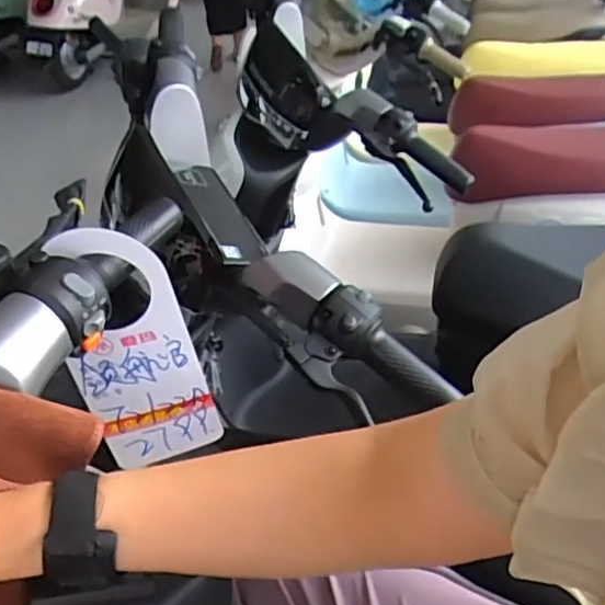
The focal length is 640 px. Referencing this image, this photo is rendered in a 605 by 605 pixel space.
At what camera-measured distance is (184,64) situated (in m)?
0.745

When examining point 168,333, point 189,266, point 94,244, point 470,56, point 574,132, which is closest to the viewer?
point 94,244

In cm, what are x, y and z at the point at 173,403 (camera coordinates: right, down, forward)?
(-11.3, 8.9, 56.0)

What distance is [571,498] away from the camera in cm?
25.8

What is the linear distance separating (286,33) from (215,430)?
72.0 cm

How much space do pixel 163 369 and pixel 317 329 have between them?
0.135 metres

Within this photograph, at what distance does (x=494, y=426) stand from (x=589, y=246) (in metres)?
0.961

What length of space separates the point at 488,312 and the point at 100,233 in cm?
88.5

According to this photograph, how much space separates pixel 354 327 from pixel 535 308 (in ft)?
2.359

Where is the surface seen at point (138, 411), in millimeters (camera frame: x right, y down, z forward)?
(-142, 95, 555)

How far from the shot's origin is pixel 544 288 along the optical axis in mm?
1141

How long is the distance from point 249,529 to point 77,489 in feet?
0.312

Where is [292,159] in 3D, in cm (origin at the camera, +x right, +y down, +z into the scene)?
(-1.7, -23.2, 104.0)

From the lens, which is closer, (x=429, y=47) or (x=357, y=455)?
(x=357, y=455)

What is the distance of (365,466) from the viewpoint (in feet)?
1.133

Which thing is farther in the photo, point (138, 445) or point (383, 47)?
point (383, 47)

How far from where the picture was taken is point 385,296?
173.3 cm

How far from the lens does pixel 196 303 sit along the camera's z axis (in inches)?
28.18

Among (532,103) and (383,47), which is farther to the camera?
(532,103)

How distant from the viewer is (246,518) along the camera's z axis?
34.4 cm

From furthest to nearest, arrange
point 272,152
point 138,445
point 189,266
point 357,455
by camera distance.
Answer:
point 272,152, point 189,266, point 138,445, point 357,455

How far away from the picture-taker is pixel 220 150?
1.147 m

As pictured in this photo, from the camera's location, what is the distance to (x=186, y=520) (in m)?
0.338
